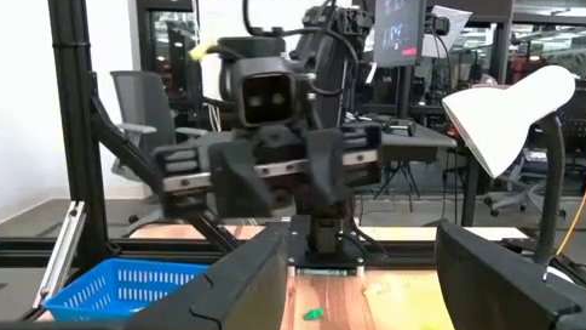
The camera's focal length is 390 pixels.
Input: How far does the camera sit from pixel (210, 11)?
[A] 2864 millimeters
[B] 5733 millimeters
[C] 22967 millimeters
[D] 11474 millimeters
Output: A
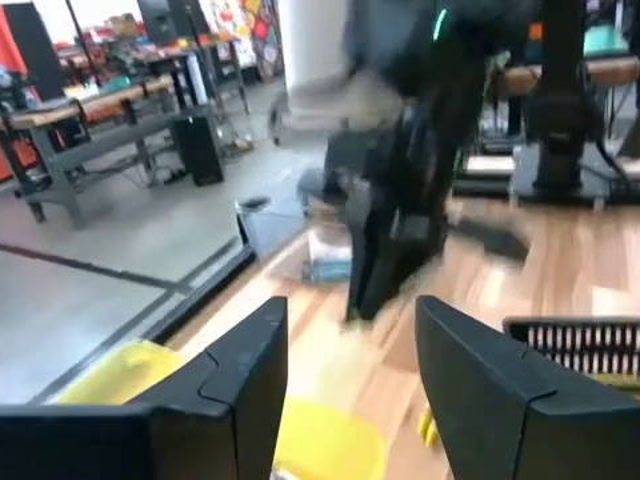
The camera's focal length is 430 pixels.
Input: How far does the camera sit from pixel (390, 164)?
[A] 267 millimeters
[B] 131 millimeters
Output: A
